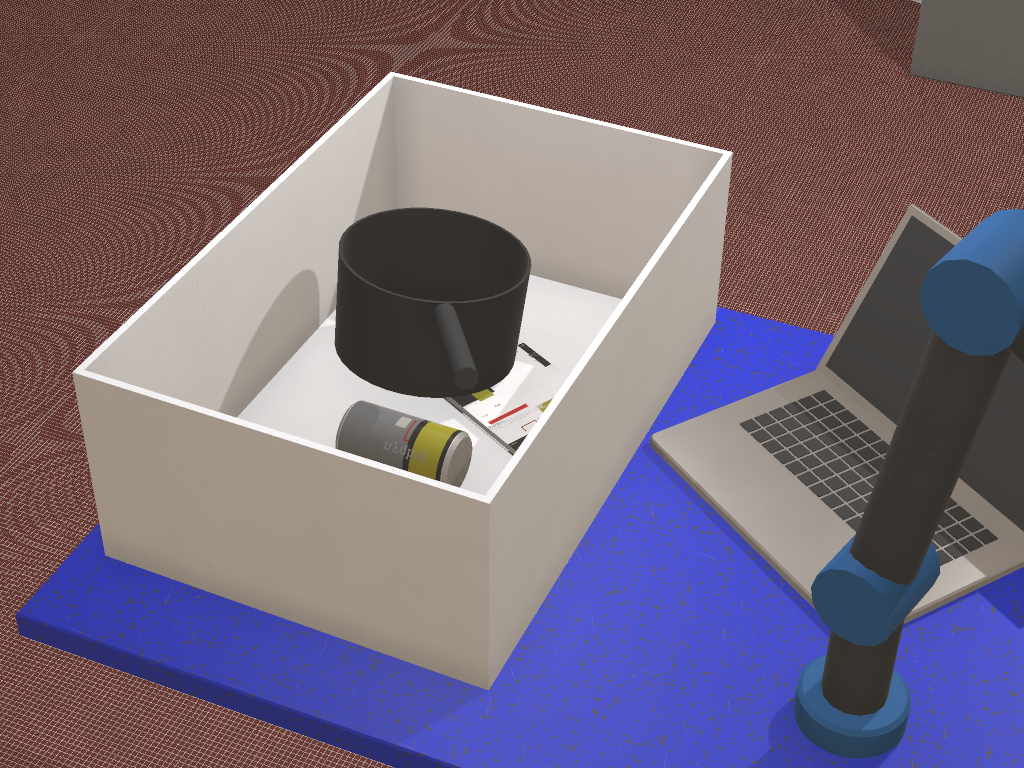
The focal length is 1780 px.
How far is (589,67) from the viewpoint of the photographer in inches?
152.69

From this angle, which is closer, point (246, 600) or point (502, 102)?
point (246, 600)

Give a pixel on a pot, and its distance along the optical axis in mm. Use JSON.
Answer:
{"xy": [415, 328], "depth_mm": 1771}

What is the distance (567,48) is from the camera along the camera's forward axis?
394.6 centimetres

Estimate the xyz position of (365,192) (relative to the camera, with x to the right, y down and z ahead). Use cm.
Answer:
(-16.3, -21.4, 198.0)

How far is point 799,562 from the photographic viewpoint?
166.7cm

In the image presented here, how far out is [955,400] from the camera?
125.6 centimetres

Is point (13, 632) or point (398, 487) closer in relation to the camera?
point (398, 487)

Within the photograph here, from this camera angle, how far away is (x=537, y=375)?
1.884 metres

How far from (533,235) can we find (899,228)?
41.5cm

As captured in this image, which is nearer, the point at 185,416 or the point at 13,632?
the point at 185,416

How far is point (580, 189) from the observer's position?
194.8cm

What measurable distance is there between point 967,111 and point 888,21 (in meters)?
0.422

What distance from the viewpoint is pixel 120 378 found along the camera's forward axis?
1.606m

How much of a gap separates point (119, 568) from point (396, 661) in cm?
28.9

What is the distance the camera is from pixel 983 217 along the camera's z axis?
3425 mm

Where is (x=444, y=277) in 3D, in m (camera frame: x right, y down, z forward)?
(-0.074, -0.117, 1.959)

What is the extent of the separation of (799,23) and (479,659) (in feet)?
9.248
